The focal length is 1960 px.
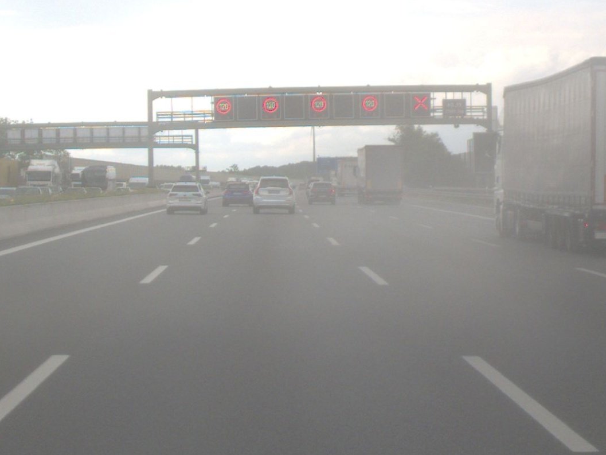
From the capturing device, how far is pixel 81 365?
16.2 m

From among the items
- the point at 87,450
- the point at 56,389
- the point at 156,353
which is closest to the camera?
the point at 87,450

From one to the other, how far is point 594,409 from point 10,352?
6169 mm

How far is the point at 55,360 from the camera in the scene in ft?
55.2

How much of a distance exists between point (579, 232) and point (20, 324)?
78.1 feet

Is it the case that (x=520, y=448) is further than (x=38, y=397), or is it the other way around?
(x=38, y=397)

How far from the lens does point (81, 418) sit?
1266cm

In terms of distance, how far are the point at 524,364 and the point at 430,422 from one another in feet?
13.9

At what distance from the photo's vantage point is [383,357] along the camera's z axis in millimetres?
17227

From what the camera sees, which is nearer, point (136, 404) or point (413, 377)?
point (136, 404)

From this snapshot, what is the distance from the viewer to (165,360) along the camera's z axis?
16669 millimetres

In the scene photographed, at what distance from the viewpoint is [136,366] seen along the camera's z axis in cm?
1621

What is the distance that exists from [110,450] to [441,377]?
15.6 feet

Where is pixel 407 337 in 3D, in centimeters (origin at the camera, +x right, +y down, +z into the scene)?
(104, 108, 1955)

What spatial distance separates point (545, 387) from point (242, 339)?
487 cm

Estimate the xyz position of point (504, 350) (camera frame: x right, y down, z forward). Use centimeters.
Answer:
(184, 112, 1797)

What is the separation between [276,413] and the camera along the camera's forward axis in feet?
42.4

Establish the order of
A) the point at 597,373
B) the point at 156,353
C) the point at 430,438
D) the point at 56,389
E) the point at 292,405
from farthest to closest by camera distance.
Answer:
the point at 156,353, the point at 597,373, the point at 56,389, the point at 292,405, the point at 430,438

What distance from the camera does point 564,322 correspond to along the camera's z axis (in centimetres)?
2139

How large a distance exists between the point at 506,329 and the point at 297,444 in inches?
378

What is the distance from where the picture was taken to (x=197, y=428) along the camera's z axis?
39.7ft

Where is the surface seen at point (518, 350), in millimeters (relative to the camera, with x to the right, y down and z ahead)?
(1966, 1117, 17960)

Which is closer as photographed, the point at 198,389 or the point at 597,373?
the point at 198,389
